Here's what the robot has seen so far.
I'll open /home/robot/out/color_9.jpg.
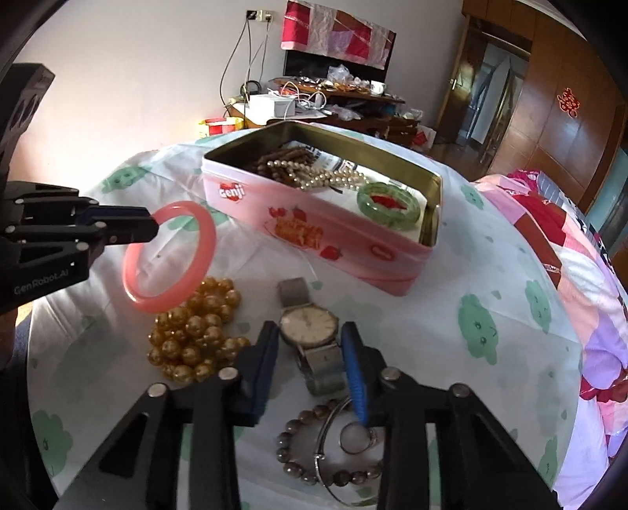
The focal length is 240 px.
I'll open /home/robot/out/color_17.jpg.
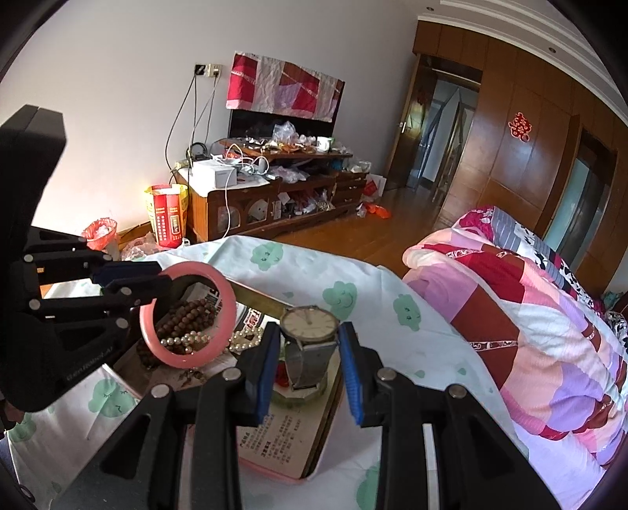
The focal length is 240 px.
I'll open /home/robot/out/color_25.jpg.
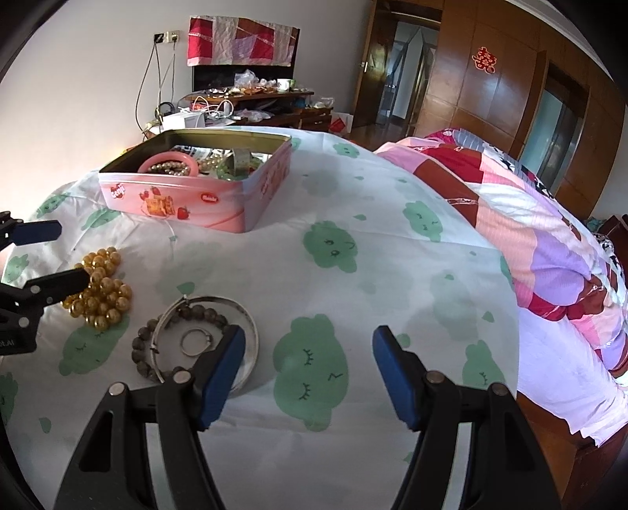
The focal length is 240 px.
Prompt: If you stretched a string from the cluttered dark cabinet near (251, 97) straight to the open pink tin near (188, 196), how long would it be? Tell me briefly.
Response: roughly 1328 mm

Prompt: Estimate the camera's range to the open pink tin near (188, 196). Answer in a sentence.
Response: I'd estimate 178 mm.

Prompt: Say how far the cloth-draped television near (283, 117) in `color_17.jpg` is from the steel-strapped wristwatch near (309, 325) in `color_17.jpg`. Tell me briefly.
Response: Around 1597 mm, point to point.

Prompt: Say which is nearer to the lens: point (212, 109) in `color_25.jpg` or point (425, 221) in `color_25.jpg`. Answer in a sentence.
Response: That would be point (425, 221) in `color_25.jpg`.

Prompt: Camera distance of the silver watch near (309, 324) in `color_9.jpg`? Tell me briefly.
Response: 123 mm.

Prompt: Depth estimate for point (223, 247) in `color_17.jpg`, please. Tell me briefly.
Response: Depth: 333 mm.

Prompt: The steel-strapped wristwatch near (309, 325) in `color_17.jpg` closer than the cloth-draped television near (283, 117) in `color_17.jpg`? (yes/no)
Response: yes

